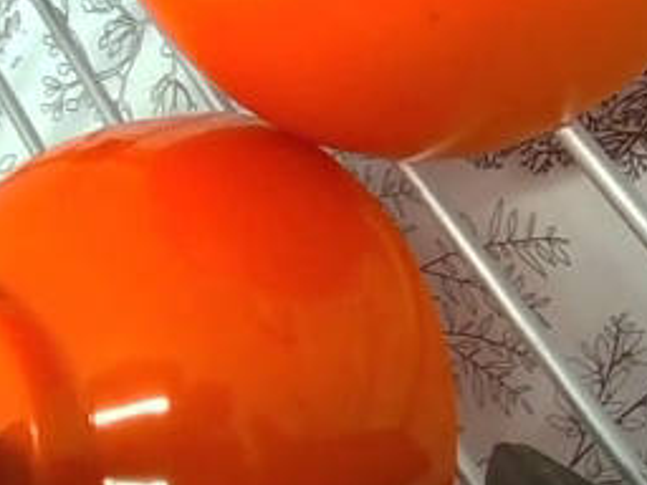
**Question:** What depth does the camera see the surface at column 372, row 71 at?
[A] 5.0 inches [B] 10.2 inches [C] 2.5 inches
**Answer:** [A]

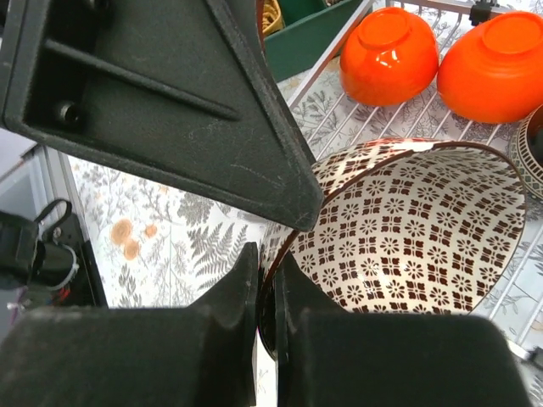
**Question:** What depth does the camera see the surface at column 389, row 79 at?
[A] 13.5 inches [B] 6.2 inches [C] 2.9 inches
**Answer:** [A]

